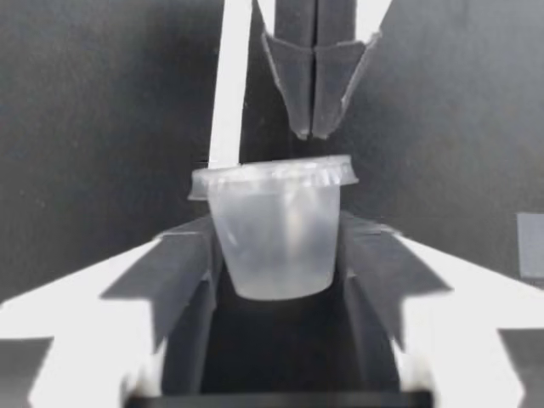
Find the distance between the spot at pixel (138, 137) and the camera.
Answer: 0.168 m, roughly.
Distance, the spot at pixel (138, 137) to the spot at pixel (455, 81)?
Answer: 0.107 m
In this picture, how far from the camera is the spot at pixel (518, 49)?
Answer: The camera is 0.191 m from the spot at pixel (518, 49).
Can you tell how far the spot at pixel (466, 234) is from the camera?
Answer: Approximately 0.172 m.
I need to know which is nearer the camera, the spot at pixel (459, 14) or the spot at pixel (60, 211).
Answer: Pretty sure it's the spot at pixel (60, 211).
